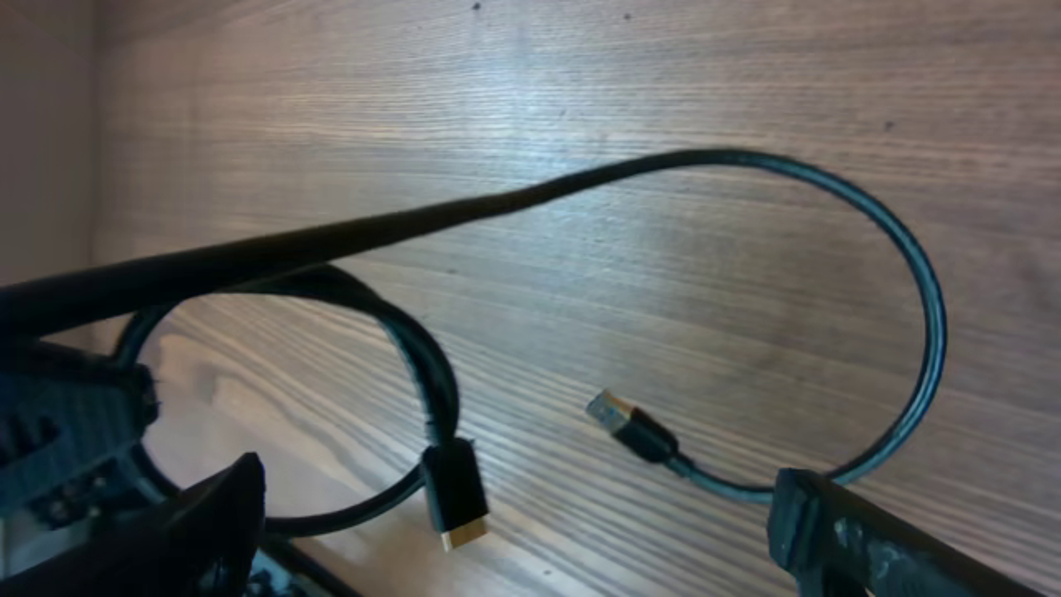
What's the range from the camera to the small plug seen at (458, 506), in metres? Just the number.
0.148
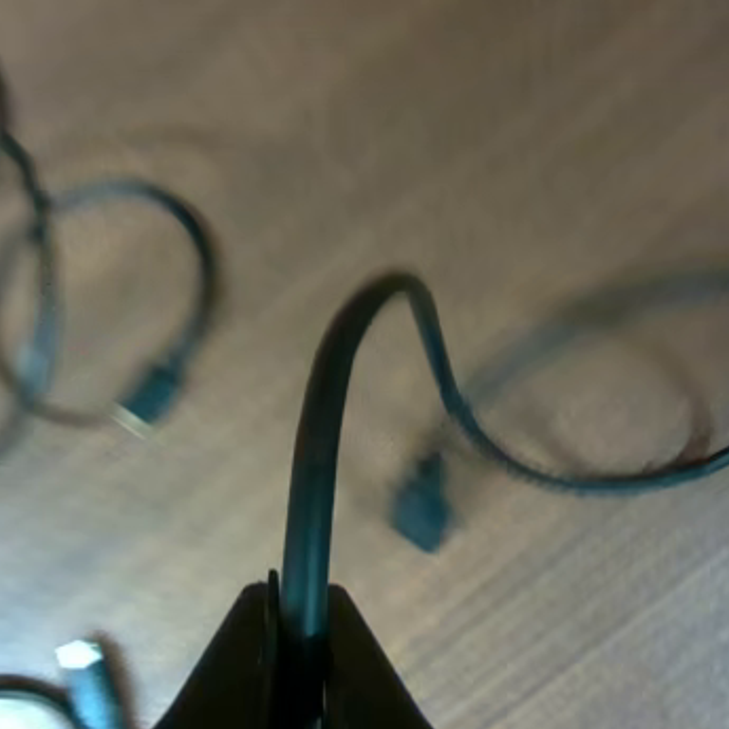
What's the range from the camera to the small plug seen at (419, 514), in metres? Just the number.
0.244
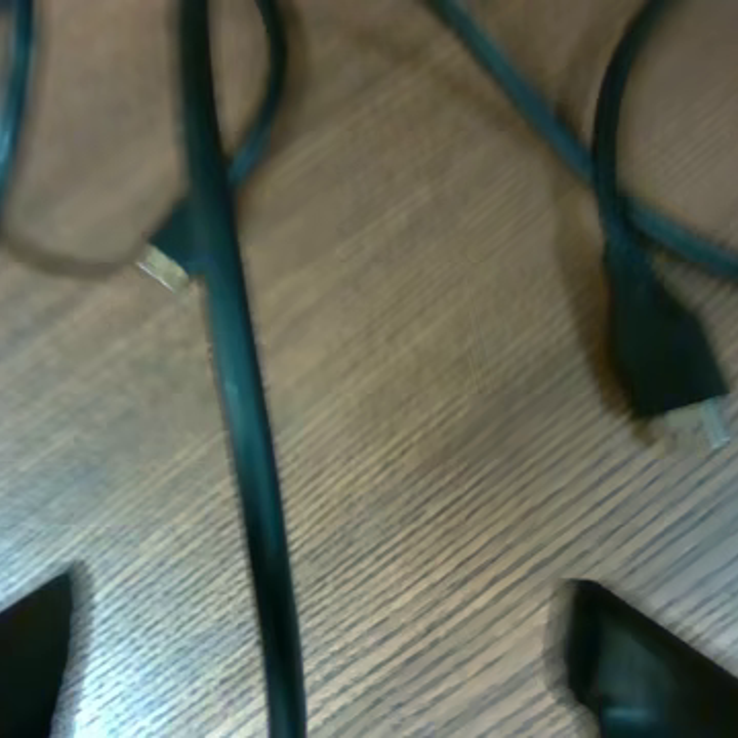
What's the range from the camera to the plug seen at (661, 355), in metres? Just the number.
0.153
